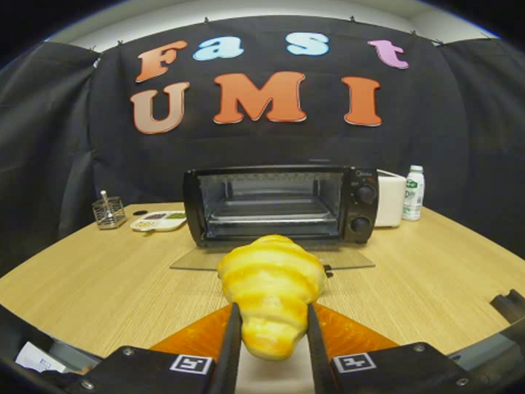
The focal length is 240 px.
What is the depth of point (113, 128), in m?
0.886
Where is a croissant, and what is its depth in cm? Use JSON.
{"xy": [271, 294], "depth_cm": 13.5}
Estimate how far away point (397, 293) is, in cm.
30.7
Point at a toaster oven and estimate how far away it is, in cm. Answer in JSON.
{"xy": [282, 204], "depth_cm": 53.6}
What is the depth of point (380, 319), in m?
0.262
